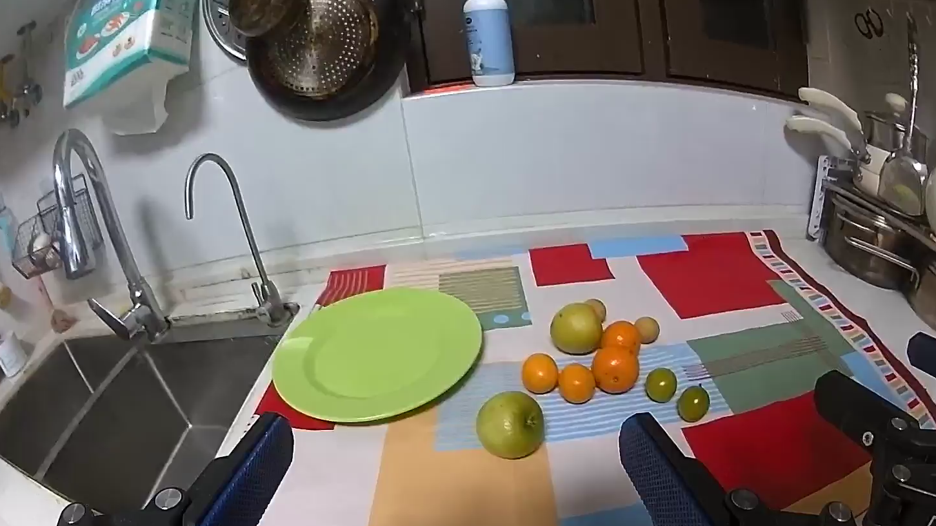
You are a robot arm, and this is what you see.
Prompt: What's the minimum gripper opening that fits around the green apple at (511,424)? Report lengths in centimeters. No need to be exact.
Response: Roughly 5cm

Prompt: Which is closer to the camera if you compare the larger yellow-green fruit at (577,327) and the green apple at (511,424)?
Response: The green apple

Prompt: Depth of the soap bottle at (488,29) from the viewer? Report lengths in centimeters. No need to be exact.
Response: Roughly 43cm

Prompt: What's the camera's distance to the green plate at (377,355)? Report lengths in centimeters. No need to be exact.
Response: Roughly 41cm

